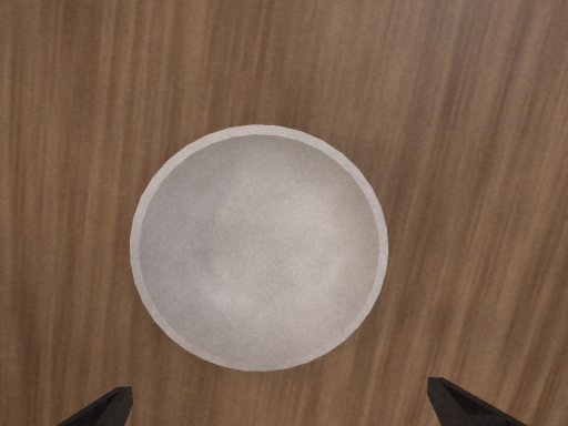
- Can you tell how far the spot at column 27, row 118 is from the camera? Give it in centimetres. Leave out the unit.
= 15.9
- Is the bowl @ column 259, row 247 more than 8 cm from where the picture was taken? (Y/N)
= Y
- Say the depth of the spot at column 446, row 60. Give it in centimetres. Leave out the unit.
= 16.0
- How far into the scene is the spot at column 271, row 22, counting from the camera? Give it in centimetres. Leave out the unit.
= 15.5
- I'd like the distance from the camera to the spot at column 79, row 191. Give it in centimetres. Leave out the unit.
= 16.6
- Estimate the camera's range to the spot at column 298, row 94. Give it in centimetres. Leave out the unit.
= 16.1
